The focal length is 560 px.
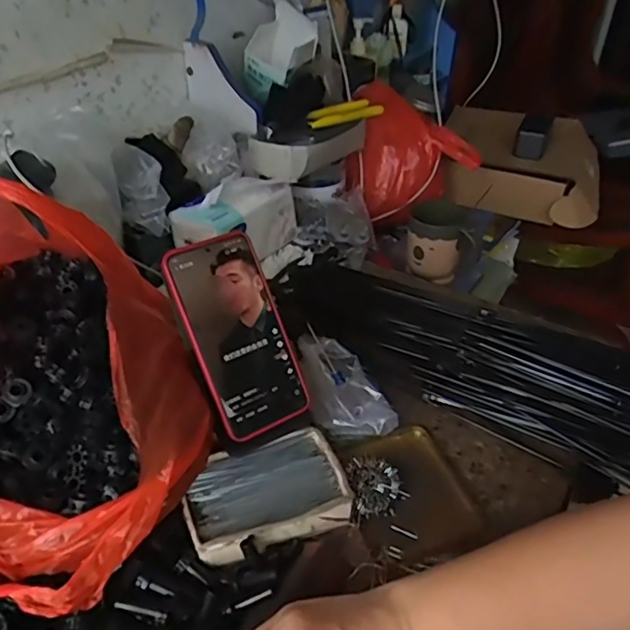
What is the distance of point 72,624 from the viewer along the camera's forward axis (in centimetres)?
36.3

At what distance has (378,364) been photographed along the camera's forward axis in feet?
1.974

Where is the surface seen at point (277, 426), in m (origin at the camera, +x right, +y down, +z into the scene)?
(-0.032, 0.094, 0.473)

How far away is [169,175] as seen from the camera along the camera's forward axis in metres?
0.770

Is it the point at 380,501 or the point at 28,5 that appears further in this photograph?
the point at 28,5

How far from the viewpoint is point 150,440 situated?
0.396 m

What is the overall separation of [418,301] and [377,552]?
312mm

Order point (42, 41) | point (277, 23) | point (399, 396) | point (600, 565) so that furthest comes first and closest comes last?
point (277, 23) → point (42, 41) → point (399, 396) → point (600, 565)

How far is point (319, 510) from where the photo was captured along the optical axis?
0.438 m

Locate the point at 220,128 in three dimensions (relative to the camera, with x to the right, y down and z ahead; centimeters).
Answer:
(-12.6, -24.9, 75.0)

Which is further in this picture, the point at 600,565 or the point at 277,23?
the point at 277,23

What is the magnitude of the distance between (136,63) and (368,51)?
0.564 m

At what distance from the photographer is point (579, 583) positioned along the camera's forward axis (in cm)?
34.2

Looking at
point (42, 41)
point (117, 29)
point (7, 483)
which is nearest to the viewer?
point (7, 483)

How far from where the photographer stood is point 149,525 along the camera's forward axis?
1.228 feet

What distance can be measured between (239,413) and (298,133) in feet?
1.548

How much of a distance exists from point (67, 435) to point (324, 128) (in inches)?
22.76

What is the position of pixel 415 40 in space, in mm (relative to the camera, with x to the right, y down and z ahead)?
(219, -595, 1217)

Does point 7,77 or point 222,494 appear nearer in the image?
point 222,494

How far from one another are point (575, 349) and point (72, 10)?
695 millimetres

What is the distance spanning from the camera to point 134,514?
369 millimetres

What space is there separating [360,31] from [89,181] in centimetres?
72.0

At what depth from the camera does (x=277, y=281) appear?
703 millimetres
